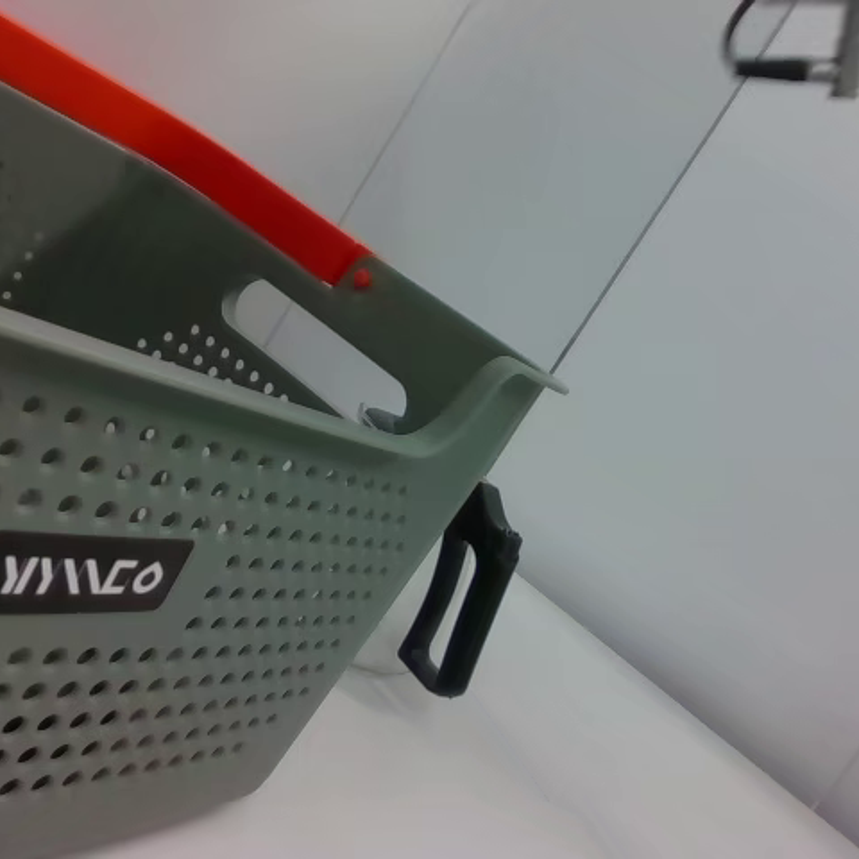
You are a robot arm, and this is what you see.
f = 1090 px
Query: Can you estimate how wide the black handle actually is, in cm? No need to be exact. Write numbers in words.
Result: four centimetres
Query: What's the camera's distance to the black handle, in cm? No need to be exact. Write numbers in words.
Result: fifty-five centimetres
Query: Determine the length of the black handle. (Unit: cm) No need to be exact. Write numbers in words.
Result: ten centimetres
